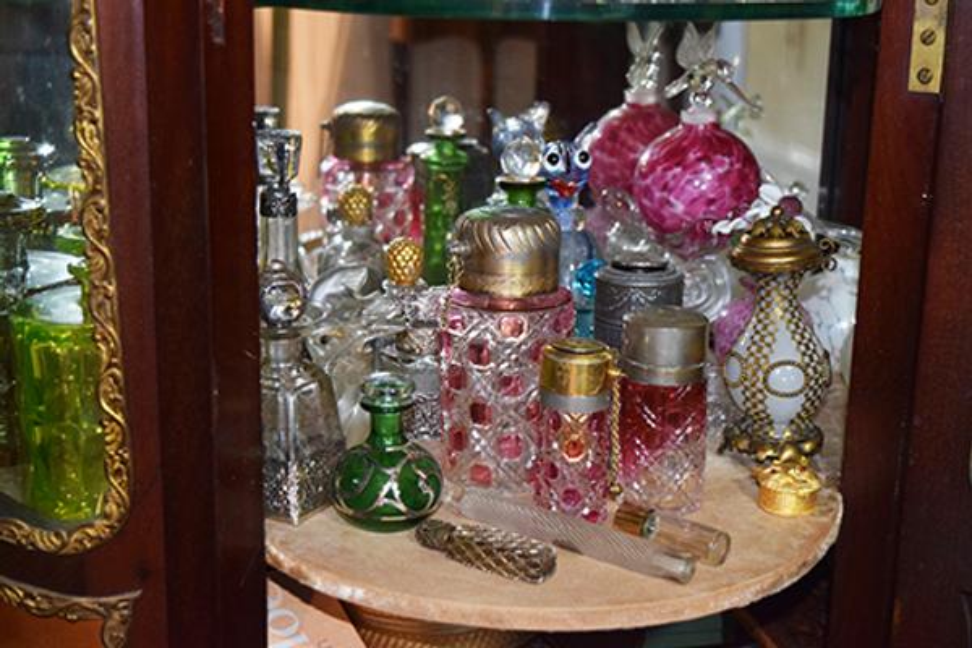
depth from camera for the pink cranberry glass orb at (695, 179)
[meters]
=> 1.197 m
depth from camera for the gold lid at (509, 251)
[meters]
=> 1.019 m
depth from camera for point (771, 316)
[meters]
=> 1.081 m
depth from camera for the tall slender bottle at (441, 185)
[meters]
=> 1.277 m
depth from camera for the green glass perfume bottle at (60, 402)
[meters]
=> 0.967 m
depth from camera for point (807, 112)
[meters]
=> 1.512 m
